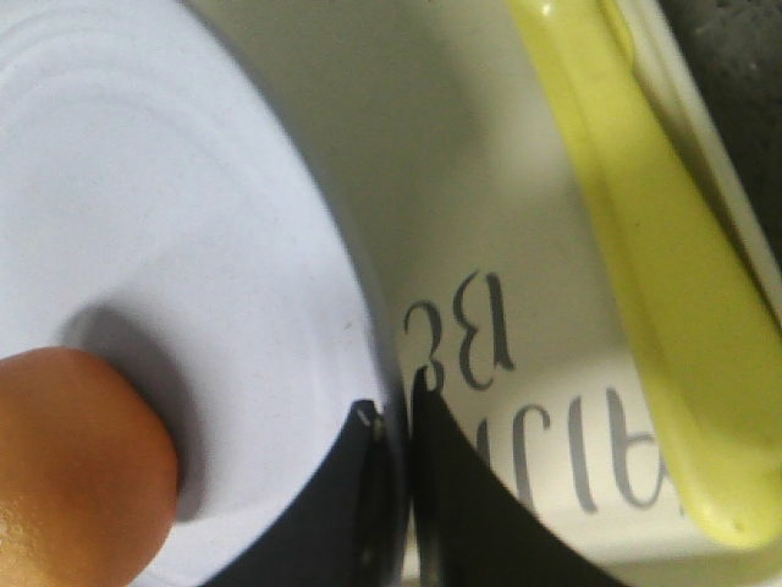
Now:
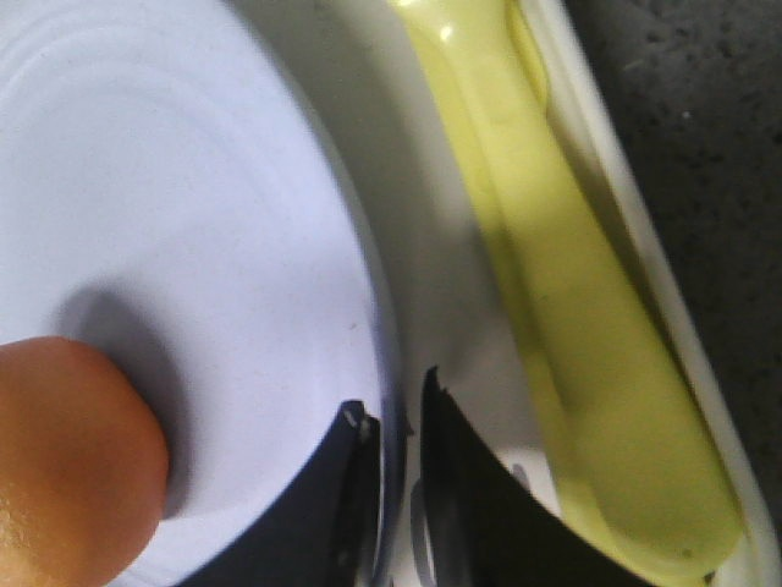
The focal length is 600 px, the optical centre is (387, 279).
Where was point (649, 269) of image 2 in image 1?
[725, 194]
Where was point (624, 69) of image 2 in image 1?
[697, 31]
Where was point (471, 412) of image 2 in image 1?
[564, 337]
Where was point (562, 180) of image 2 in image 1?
[648, 124]
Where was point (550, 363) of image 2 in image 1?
[639, 282]
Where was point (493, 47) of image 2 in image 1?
[585, 18]
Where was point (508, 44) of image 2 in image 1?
[599, 15]
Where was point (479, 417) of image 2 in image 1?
[572, 341]
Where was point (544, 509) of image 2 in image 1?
on the gripper
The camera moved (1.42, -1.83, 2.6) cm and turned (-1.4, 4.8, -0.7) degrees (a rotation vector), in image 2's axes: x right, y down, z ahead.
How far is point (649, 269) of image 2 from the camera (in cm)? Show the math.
Match in image 1: (725, 194)
Lens distortion: small
With the camera's turn undone = (725, 194) rotated by (1.4, -4.8, 0.7) degrees = (664, 187)
Parallax in y = 187 - 269 = -82 px
Pixels from centre = 187 - 279 = -92 px
Depth = (focal length * move down - pixels from centre * move ahead) / parallax = (600 * (-1.83) - (-92) * 2.6) / (-82) = (-1098 - (-239.2)) / (-82) = -858.8 / (-82) = 10.5 cm
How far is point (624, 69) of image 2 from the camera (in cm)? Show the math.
Match in image 1: (697, 31)
Lens distortion: small
With the camera's turn undone = (697, 31) rotated by (1.4, -4.8, 0.7) degrees = (642, 27)
Parallax in y = 27 - 69 = -42 px
Pixels from centre = 27 - 279 = -252 px
Depth = (focal length * move down - pixels from centre * move ahead) / parallax = (600 * (-1.83) - (-252) * 2.6) / (-42) = (-1098 - (-655.2)) / (-42) = -442.8 / (-42) = 10.5 cm
